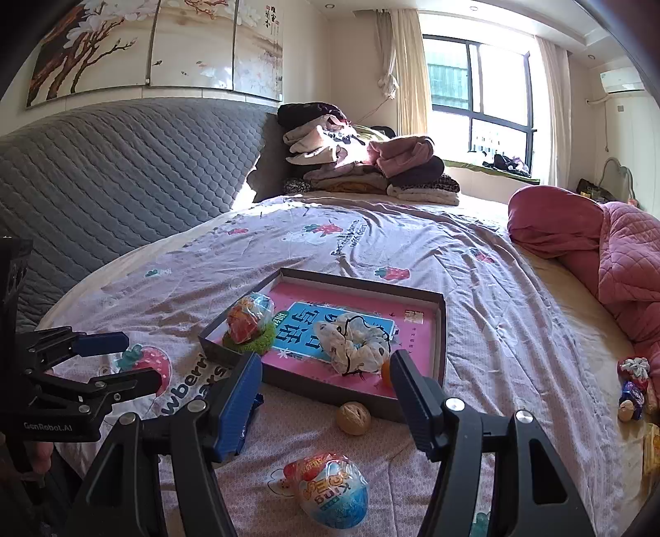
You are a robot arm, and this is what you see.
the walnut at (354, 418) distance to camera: 20.9 cm
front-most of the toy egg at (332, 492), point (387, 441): the toy egg at (332, 492)
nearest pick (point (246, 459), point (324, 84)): point (246, 459)
